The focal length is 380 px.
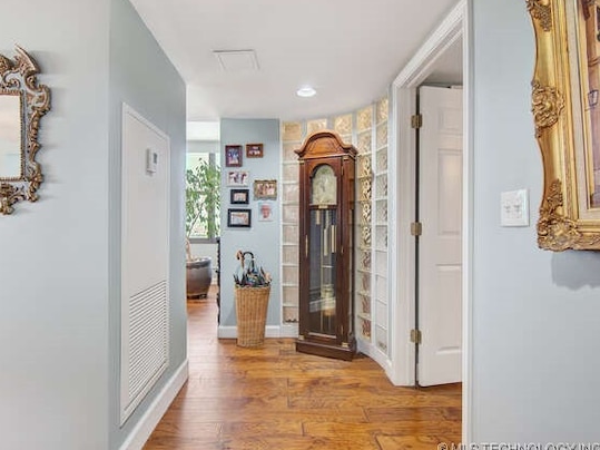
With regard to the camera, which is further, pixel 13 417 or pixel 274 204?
pixel 274 204

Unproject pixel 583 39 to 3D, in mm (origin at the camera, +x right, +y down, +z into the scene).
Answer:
(747, -489, 1049)

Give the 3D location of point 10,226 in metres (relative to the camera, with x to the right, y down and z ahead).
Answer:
(-1.24, 0.01, 1.58)

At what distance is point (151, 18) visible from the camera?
1974mm

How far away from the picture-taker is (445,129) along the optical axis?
2865 millimetres

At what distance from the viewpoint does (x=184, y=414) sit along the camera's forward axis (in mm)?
2329

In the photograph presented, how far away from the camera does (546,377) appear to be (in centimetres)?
129

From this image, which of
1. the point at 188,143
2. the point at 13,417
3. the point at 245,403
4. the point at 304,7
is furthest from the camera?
the point at 188,143

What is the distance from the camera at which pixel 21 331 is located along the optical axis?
5.20 feet

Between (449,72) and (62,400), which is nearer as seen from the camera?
(62,400)

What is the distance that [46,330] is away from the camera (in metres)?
1.59

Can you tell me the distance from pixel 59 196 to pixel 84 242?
22cm

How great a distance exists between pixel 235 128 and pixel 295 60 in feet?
5.12

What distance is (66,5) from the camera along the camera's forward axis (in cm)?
159

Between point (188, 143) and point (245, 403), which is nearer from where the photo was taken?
point (245, 403)

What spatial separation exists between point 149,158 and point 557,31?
6.02 ft

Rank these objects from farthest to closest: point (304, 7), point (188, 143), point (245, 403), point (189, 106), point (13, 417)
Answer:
point (188, 143) → point (189, 106) → point (245, 403) → point (304, 7) → point (13, 417)

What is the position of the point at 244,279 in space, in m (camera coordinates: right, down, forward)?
(-0.55, 0.53, 3.72)

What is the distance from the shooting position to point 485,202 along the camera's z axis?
5.49 feet

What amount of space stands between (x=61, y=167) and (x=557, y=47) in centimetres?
183

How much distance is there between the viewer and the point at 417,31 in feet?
7.20

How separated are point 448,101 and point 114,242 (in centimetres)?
246

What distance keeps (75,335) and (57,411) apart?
332 mm
